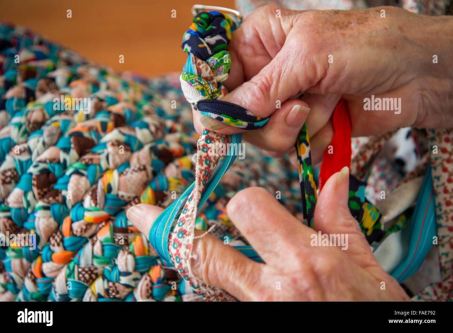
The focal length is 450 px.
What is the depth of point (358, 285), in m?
0.214
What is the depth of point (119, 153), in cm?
30.1
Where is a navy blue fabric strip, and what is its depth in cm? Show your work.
Pixel: (227, 110)
Opposite edges: (197, 103), (263, 119)
Apparent span = √((263 - 197)² + (119 - 103)²) = 68 px
Physical span ≈ 3.8 cm
Distance = focal length · physical span / apparent span = 450 · 3.8 / 68 = 25.1 cm
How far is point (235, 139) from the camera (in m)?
0.270
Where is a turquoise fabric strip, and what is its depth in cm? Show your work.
Pixel: (178, 204)
Opposite edges: (156, 250), (241, 133)
Apparent span = √((241 - 156)² + (250 - 133)²) = 145 px
Physical span ≈ 7.8 cm
Distance = focal length · physical span / apparent span = 450 · 7.8 / 145 = 24.2 cm
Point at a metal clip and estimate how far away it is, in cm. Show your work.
Pixel: (217, 8)
Opposite edges: (192, 7), (242, 15)
Apparent span = √((242 - 192)² + (15 - 7)²) = 51 px
Physical span ≈ 3.4 cm
Distance = focal length · physical span / apparent span = 450 · 3.4 / 51 = 30.0 cm
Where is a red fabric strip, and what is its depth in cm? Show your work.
Pixel: (337, 144)
Opposite edges: (320, 190), (345, 103)
Apparent span = √((345 - 320)² + (190 - 103)²) = 91 px
Physical span ≈ 5.9 cm
Distance = focal length · physical span / apparent span = 450 · 5.9 / 91 = 29.2 cm
